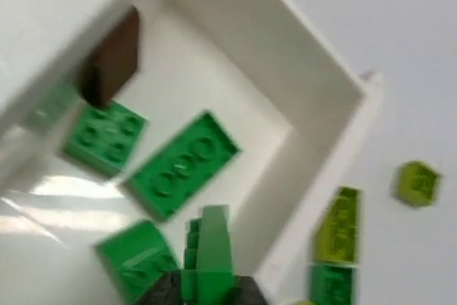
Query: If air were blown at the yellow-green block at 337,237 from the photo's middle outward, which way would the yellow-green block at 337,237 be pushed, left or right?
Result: right
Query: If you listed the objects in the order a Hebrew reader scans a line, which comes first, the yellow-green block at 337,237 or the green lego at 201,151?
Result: the yellow-green block
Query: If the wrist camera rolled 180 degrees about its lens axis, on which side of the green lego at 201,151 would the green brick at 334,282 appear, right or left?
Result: left
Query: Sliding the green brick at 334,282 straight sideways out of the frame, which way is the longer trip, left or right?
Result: left
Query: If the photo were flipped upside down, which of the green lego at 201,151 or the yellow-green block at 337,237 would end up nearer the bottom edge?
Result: the green lego
